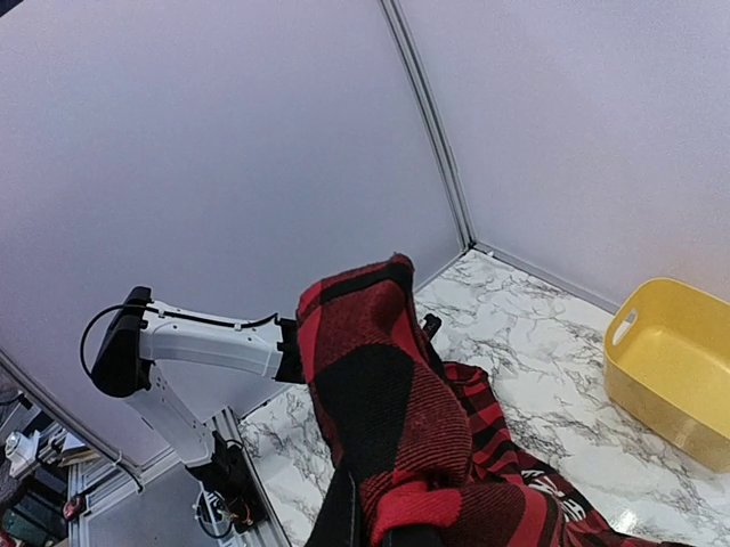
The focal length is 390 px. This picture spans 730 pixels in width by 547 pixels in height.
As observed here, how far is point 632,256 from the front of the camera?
564 millimetres

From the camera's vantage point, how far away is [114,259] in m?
0.614

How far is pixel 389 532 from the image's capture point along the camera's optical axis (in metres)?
0.061

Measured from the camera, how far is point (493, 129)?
0.702 m

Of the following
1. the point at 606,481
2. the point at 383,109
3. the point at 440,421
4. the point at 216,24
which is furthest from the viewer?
the point at 383,109

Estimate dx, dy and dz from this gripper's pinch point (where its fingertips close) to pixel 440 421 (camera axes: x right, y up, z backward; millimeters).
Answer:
(18, 17, 10)

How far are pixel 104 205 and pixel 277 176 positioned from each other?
32.7 centimetres

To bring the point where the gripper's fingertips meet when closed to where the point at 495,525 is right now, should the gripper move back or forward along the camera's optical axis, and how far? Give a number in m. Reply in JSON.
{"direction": "back", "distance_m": 0.022}

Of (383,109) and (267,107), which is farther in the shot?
(383,109)

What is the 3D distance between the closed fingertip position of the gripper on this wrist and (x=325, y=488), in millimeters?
604

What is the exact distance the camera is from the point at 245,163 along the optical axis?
2.238 ft

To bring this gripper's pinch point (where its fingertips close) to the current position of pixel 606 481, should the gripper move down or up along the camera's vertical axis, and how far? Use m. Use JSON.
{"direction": "down", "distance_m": 0.249}

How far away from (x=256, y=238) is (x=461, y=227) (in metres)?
0.528

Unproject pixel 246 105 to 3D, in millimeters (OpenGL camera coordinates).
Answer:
(-195, 297, -646)

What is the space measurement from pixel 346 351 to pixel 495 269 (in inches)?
32.62

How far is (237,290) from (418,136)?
20.34 inches

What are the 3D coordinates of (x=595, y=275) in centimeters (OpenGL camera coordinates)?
(46.9, -0.9, -67.0)

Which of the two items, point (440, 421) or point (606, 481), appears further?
point (606, 481)

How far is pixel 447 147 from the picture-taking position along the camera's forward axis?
864mm

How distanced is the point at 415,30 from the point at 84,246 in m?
0.759

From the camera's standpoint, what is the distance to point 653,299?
20.71 inches

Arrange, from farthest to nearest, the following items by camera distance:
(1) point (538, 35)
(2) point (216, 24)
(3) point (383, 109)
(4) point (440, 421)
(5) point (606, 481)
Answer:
(3) point (383, 109) > (2) point (216, 24) > (1) point (538, 35) > (5) point (606, 481) > (4) point (440, 421)

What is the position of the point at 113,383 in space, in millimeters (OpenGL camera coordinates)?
(-307, -143, -419)

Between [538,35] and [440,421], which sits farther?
[538,35]

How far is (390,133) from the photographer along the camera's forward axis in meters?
0.811

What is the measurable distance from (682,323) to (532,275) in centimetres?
35.8

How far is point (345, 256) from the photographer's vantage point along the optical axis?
85.7 centimetres
